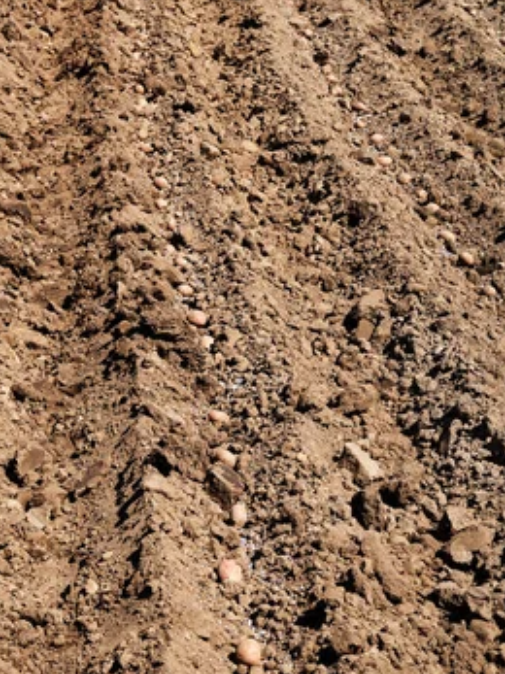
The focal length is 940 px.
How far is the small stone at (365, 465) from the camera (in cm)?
310.0
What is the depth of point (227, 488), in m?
3.02
